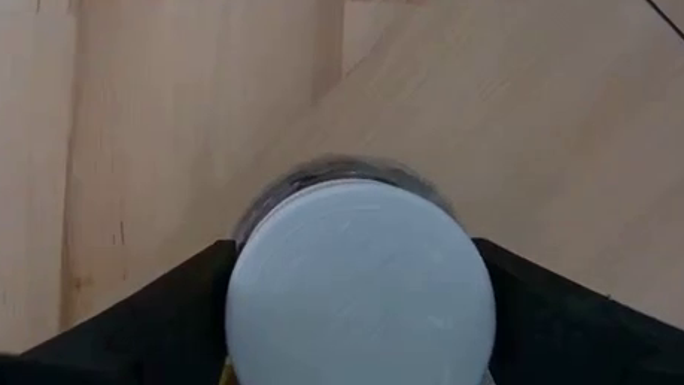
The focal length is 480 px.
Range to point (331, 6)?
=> 22 cm
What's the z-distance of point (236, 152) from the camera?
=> 23 cm
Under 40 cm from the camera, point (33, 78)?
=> yes
